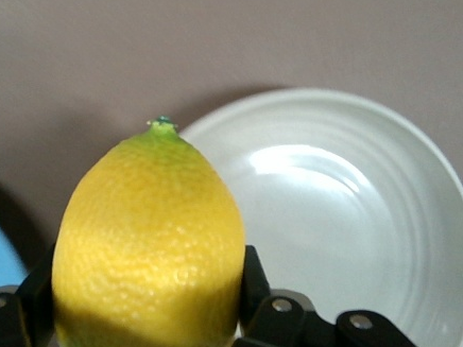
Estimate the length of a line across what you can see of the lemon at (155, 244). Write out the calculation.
Real size ≈ 5.6 cm
Edges: (57, 244), (243, 244)
Size in the image = 243 - 57 = 186 px
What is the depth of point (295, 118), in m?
0.208
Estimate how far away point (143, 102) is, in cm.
21.0
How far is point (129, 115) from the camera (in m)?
0.210
